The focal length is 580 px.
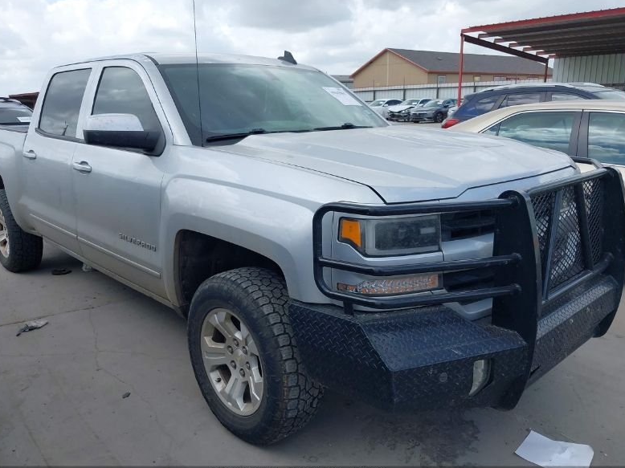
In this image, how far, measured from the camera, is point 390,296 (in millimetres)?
2194

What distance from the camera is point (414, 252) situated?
222 centimetres

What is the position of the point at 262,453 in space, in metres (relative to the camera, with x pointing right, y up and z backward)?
(-0.23, -1.02, -2.68)

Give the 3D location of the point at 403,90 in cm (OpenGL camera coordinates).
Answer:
(705, 1113, -4447)

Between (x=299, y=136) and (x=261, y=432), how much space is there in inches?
60.6

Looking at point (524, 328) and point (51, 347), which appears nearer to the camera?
point (524, 328)

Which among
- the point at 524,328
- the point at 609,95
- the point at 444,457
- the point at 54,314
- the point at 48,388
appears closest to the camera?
the point at 524,328

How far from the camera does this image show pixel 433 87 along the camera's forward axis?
41814mm

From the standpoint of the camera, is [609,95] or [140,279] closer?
[140,279]

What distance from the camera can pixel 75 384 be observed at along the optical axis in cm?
330

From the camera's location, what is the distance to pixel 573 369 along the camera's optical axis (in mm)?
3503

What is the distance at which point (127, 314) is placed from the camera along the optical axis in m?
4.35

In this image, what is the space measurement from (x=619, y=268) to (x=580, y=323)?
0.54m

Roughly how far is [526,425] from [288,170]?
1.78m

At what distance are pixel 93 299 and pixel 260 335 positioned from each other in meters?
2.75

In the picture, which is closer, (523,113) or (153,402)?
(153,402)

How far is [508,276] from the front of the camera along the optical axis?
228cm

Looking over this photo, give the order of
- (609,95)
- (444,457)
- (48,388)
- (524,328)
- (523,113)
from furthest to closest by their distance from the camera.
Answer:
(609,95) > (523,113) > (48,388) > (444,457) > (524,328)

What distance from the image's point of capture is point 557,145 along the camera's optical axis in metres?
5.24

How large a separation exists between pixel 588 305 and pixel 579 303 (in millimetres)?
72

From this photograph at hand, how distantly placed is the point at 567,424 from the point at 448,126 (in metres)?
6.06

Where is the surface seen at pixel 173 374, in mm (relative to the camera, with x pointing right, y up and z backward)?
(-825, -836, -3421)

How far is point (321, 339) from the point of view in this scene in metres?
2.20
